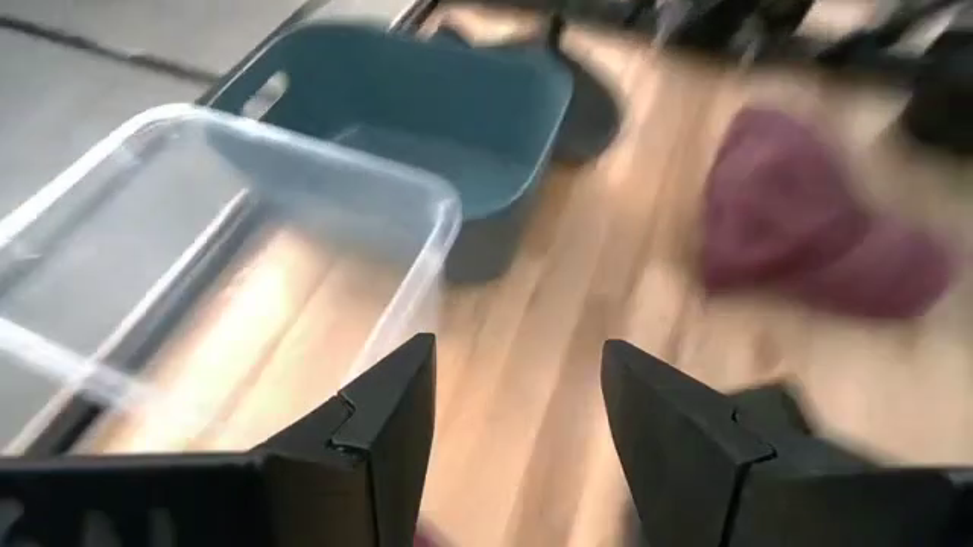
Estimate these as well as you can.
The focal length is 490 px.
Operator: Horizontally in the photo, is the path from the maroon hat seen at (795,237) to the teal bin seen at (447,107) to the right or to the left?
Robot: left
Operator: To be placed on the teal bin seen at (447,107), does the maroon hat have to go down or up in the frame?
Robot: up
